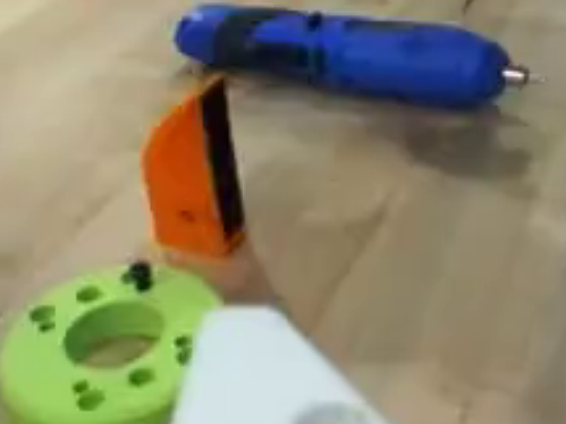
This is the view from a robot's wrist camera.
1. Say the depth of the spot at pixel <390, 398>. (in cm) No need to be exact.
38
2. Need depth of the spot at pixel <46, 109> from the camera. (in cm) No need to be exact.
59
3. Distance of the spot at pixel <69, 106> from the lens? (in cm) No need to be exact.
59
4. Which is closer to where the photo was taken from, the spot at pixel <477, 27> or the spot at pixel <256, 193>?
spot at pixel <256, 193>
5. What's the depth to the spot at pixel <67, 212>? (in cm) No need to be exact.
50
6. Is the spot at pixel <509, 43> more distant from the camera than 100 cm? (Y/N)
N
